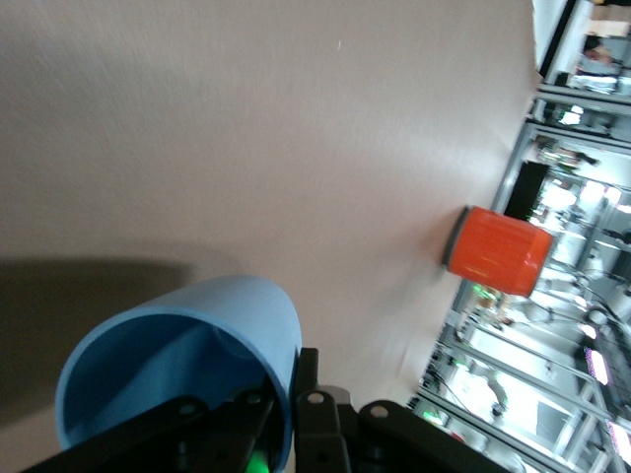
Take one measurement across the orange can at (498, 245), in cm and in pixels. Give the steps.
True span ≈ 16.4 cm
Edge pixels: (485, 283), (509, 217)
Span in the image = √((509 − 485)² + (283 − 217)²) = 70 px
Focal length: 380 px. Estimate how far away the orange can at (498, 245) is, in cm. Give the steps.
Depth = focal length × true span ÷ span in the image = 380 × 16.4 ÷ 70 = 89.0 cm
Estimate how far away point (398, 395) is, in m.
1.12
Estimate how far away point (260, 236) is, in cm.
27.3
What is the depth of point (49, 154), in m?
0.14
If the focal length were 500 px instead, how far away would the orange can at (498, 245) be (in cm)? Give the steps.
Depth = focal length × true span ÷ span in the image = 500 × 16.4 ÷ 70 = 117.1 cm
